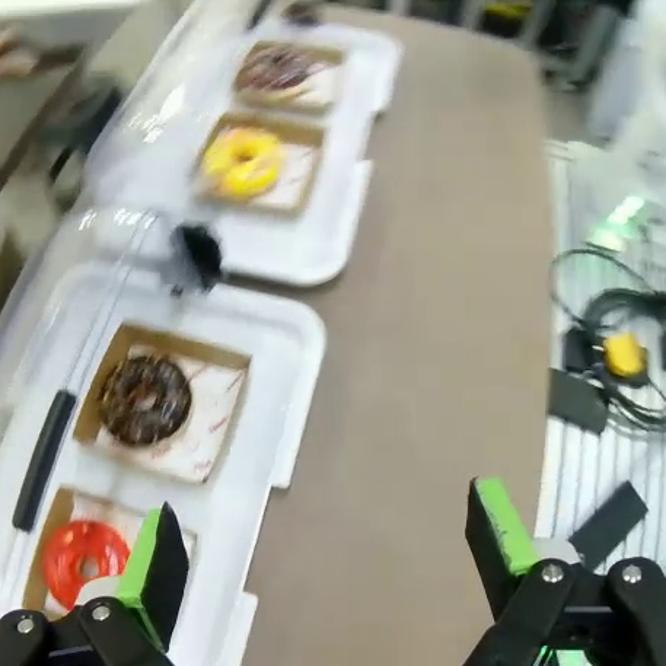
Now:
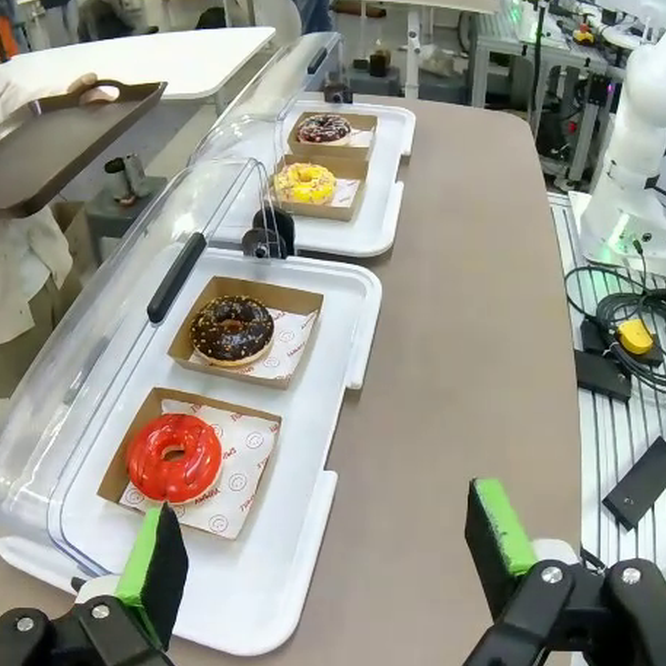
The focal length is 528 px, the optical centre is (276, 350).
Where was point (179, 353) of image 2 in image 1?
[86, 432]
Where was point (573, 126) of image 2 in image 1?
[582, 18]
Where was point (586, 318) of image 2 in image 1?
[571, 324]
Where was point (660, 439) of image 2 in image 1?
[627, 483]
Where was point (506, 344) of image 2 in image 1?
[468, 415]
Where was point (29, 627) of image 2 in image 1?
on the gripper
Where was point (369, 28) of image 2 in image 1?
out of view
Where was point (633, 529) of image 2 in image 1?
hidden
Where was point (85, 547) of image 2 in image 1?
hidden
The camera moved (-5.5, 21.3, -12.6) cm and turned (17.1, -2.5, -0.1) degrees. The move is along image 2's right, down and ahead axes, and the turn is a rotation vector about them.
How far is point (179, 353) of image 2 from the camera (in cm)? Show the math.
In image 1: (86, 432)
Lens distortion: too large to triangulate
Depth by eye ≈ 56.6 cm
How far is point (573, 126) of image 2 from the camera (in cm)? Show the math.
In image 1: (582, 18)
Lens distortion: too large to triangulate
Depth by eye ≈ 225.4 cm
